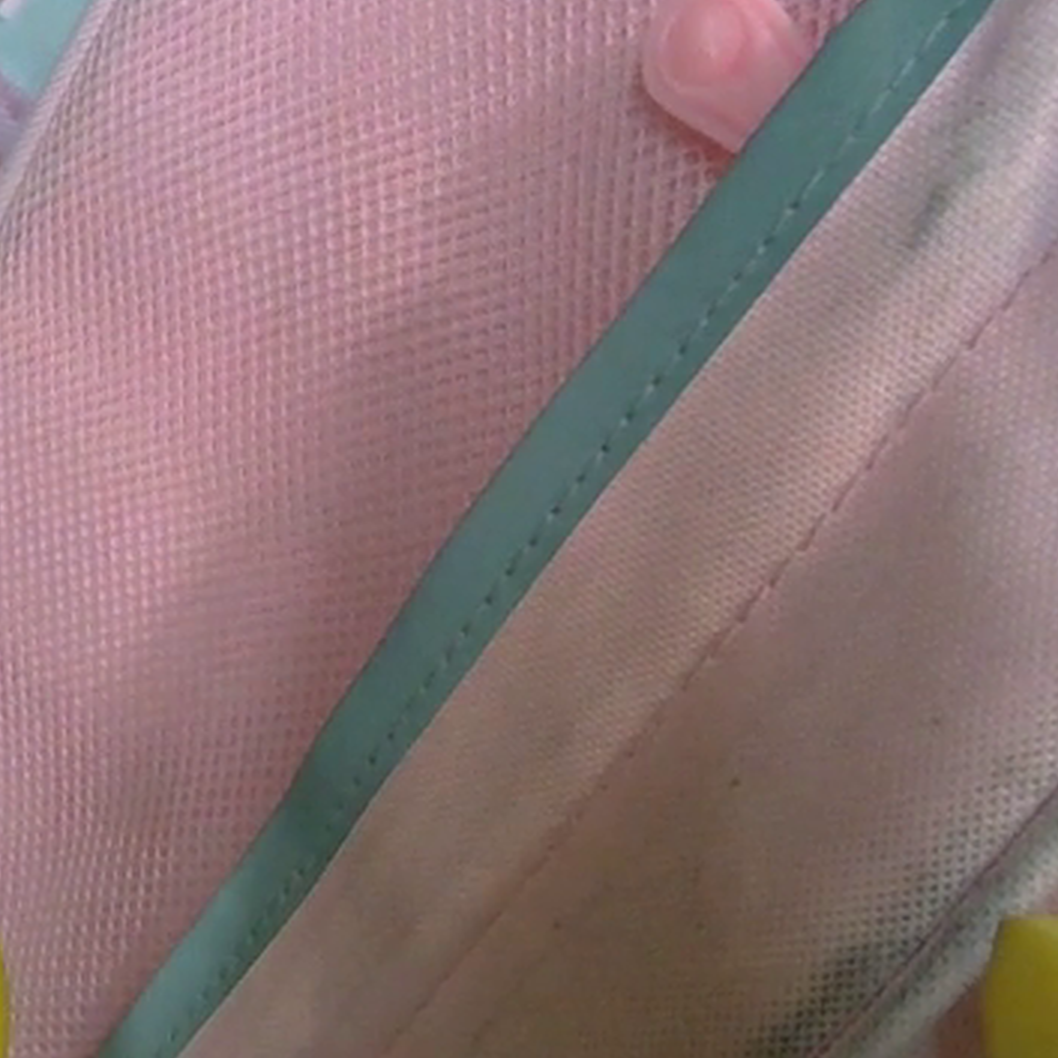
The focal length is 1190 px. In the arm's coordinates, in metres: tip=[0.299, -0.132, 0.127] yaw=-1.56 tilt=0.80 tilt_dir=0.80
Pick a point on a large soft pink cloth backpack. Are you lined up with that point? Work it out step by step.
Large soft pink cloth backpack: at (564, 439)
Going straight down, the gripper lands at: (640, 916)
Offset right in the picture ≈ -0.007 m
Offset up in the picture ≈ 0.047 m
Picture right, in the arm's axes = (cos(yaw), sin(yaw)) = (cos(-1.56), sin(-1.56)) = (0.011, -1.000)
Picture up, in the arm's axes = (-sin(yaw), cos(yaw)) = (1.000, 0.011)
Move = offset right * picture right + offset up * picture up = -0.007 * (0.011, -1.000) + 0.047 * (1.000, 0.011) = (0.047, 0.008) m
Target = tip + move = (0.299, -0.132) + (0.047, 0.008) = (0.346, -0.124) m
Length of the move = sqrt(0.047^2 + 0.008^2) = 0.048 m
Lined up (within 0.02 m)? 0.048 >= 0.02, so no
